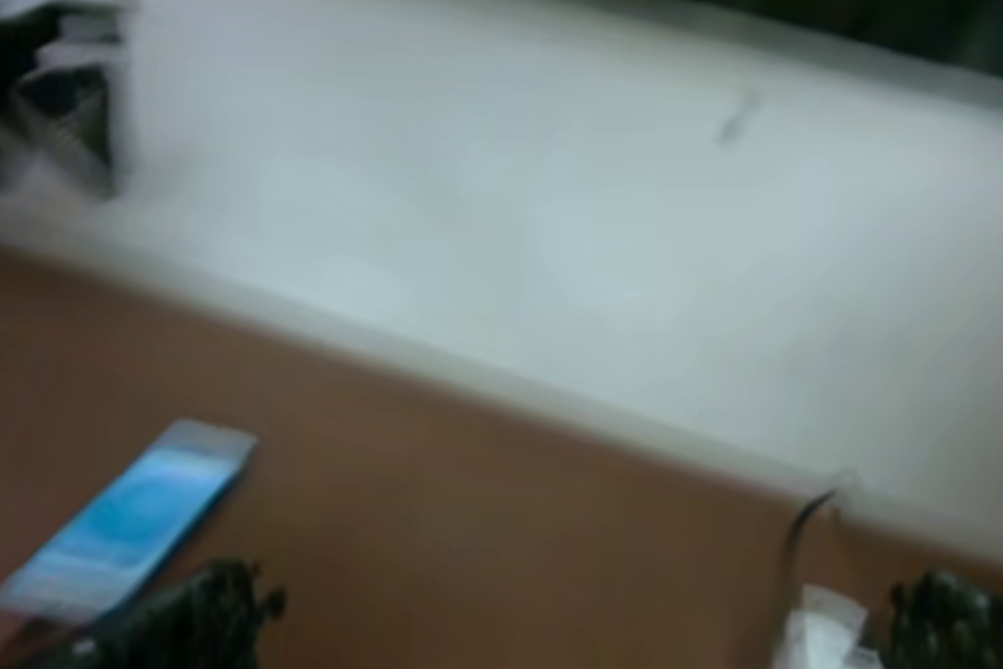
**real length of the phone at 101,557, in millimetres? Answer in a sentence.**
Judging from the image, the phone at 101,557 is about 199 mm long.

